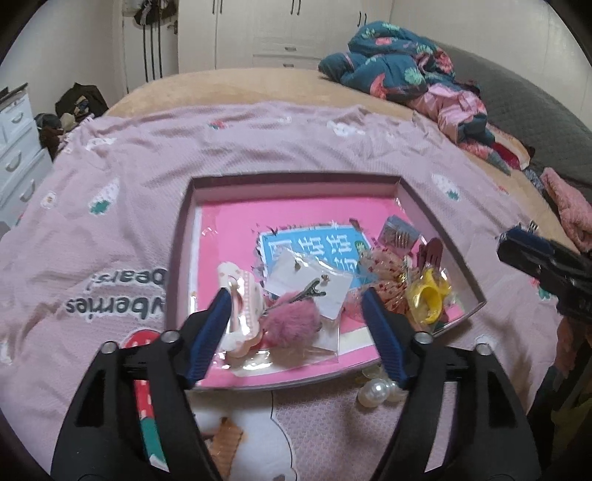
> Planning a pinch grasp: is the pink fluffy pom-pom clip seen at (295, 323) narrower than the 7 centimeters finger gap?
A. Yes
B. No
A
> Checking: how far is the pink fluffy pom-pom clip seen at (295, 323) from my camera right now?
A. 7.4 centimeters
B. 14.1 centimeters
B
